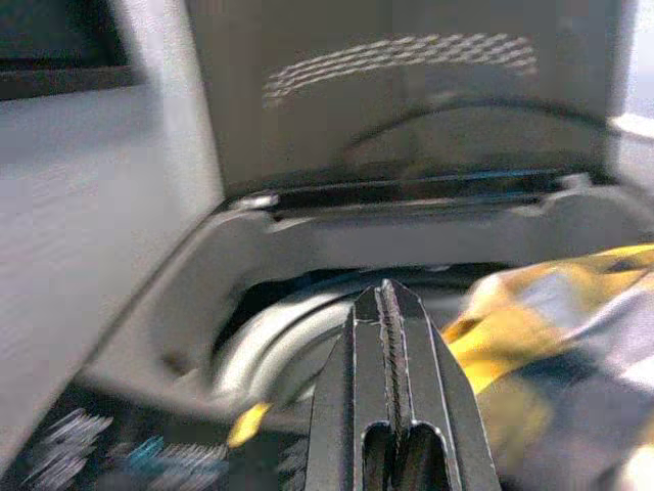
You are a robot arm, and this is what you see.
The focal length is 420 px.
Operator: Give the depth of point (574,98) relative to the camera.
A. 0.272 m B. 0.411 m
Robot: B
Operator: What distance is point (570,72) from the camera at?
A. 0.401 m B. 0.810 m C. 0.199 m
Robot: A
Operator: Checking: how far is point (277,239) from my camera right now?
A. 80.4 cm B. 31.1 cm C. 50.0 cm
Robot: C
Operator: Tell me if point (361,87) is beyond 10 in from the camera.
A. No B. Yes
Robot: B
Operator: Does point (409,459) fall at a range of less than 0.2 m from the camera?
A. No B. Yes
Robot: B
